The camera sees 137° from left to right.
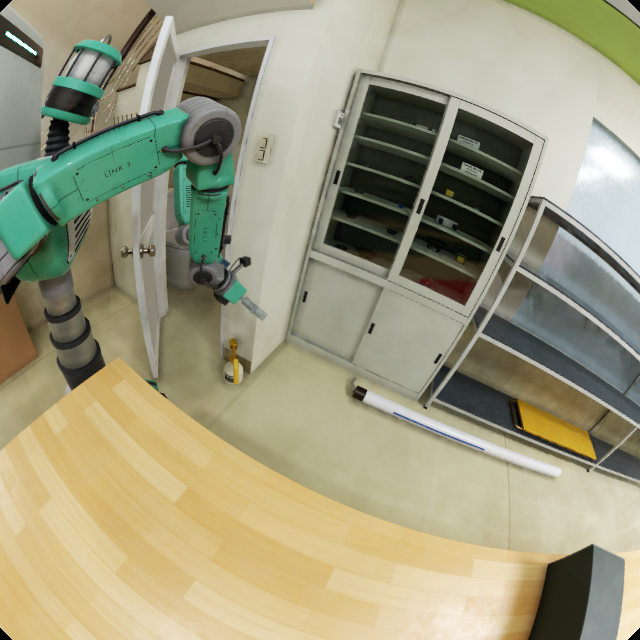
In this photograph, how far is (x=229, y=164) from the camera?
0.386 meters

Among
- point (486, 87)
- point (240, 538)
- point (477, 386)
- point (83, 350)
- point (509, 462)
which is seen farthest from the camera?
point (477, 386)

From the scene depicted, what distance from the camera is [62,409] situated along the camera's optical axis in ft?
1.127

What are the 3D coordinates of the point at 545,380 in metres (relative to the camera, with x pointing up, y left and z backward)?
(-0.487, -1.816, -1.580)

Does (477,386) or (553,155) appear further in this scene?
(477,386)

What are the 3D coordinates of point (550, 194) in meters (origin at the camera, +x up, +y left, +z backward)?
(0.778, -1.428, -1.090)

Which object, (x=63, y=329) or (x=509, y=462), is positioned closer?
(x=63, y=329)

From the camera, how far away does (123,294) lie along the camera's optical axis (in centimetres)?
180.2

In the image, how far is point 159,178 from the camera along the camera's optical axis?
3.919ft

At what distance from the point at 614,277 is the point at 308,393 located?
7.874ft

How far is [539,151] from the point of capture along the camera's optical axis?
0.784 m

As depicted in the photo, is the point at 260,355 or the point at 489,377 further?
the point at 489,377

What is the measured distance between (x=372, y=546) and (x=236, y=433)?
3.372 feet

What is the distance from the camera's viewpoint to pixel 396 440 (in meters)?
1.396

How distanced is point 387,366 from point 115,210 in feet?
7.370

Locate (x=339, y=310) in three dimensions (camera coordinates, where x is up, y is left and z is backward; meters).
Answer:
(0.059, -0.120, -1.646)

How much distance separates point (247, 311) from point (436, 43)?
2.056m

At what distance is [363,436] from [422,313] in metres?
0.760

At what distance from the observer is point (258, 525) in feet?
1.075

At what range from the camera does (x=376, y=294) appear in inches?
59.21

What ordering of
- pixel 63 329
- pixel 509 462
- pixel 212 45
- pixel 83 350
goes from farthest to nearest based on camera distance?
1. pixel 509 462
2. pixel 212 45
3. pixel 83 350
4. pixel 63 329

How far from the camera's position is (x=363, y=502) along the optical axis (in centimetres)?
104.9

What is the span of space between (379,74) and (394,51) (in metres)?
0.539
